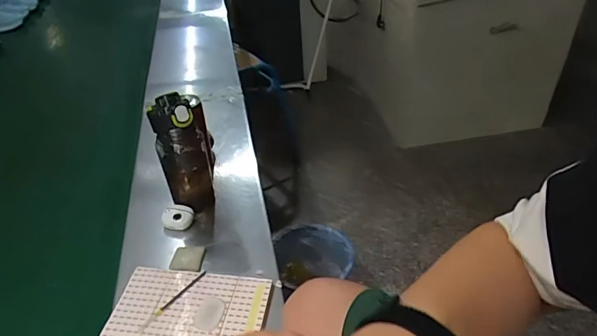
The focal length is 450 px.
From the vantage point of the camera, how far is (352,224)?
1.77 meters

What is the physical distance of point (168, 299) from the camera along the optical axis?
632 mm

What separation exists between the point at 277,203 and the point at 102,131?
2.655 feet

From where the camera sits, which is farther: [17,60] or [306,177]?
[306,177]

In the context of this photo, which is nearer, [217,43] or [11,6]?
[217,43]

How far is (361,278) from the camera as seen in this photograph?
1553mm

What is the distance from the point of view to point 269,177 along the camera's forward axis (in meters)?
1.95

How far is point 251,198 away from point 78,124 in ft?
2.37

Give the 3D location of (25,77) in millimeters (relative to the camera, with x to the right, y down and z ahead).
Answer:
(-944, -315, 1545)

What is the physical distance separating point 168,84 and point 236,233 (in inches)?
59.05

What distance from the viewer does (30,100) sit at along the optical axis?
1.49m

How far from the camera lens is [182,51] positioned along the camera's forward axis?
2.02 m

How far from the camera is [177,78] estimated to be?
206.6 centimetres

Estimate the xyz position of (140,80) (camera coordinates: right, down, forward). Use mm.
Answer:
(-427, -237, 1210)

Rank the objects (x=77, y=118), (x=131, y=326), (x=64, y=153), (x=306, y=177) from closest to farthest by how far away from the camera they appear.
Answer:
1. (x=131, y=326)
2. (x=64, y=153)
3. (x=77, y=118)
4. (x=306, y=177)

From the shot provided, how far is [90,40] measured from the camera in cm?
161.7

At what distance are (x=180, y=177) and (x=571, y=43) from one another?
7.618ft

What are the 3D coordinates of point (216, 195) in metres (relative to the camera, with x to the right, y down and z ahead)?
(-0.150, 0.051, 0.812)

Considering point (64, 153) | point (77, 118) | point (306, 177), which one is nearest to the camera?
point (64, 153)

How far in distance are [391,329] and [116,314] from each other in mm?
482

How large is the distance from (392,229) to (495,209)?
662mm

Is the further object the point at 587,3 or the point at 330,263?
the point at 587,3

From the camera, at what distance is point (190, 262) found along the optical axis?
679 millimetres
